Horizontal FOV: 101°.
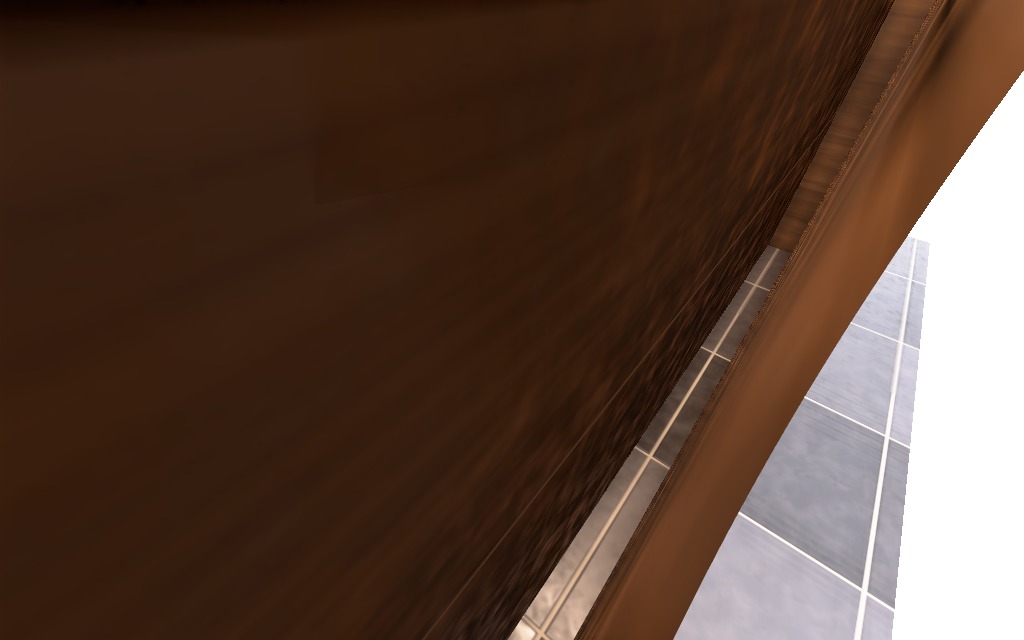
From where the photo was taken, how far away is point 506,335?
7.92 inches

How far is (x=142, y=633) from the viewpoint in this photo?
110mm

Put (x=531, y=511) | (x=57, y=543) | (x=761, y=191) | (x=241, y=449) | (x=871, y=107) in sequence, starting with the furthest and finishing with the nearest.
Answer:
(x=871, y=107)
(x=761, y=191)
(x=531, y=511)
(x=241, y=449)
(x=57, y=543)

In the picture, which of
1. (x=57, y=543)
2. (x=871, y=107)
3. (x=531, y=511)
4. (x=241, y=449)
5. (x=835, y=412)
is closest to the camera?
(x=57, y=543)

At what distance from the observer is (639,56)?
0.597 feet

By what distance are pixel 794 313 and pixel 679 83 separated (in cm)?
23.7

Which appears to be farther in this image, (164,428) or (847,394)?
(847,394)

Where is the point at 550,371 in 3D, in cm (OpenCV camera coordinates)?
(2.5, 3.3, 27.6)

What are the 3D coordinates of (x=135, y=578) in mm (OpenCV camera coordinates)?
(-89, 61, 101)

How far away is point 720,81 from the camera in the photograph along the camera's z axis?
0.285 metres

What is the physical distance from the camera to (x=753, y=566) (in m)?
0.855

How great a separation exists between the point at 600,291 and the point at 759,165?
1.515ft

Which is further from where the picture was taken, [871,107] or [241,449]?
[871,107]

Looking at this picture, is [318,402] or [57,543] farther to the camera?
[318,402]

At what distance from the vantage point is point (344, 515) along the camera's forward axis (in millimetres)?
161

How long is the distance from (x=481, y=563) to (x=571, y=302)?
248mm

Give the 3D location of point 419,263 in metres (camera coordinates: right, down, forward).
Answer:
(-0.028, -0.017, 0.131)

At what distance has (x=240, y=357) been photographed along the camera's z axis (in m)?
0.097

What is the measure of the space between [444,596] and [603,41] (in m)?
0.354

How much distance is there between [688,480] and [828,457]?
1280 mm

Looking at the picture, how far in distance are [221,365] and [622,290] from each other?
0.906 ft

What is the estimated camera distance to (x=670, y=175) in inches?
11.46

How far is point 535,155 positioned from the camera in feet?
0.505
